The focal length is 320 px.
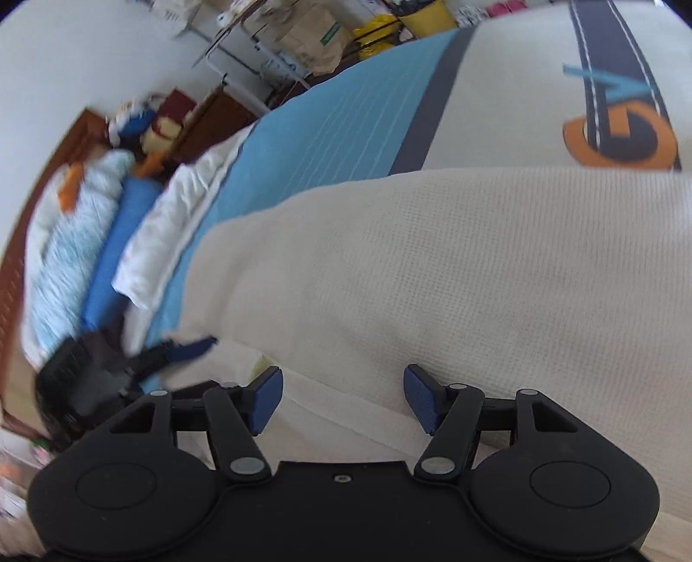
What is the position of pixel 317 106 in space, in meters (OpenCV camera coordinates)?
(-0.038, -0.298, 0.430)

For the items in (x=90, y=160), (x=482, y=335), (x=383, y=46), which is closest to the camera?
(x=482, y=335)

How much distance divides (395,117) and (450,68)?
0.269ft

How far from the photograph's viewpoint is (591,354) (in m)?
0.098

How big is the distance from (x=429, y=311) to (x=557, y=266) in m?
0.065

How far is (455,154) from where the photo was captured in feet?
0.649

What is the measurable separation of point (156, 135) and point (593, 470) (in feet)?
5.186

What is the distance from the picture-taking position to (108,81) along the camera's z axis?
1033mm

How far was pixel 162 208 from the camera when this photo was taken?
0.611 metres

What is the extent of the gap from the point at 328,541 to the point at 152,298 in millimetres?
697

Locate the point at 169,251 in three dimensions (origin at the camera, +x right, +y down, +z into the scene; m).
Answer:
(-0.371, -0.109, 0.620)

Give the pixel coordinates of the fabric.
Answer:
(454, 268)

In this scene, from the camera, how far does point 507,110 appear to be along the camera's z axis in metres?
0.181

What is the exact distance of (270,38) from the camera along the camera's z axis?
1.268 metres

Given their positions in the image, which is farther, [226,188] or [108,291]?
[108,291]

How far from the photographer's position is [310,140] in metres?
0.385

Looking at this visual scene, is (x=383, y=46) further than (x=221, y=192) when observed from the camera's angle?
Yes

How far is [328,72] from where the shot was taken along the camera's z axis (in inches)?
50.77
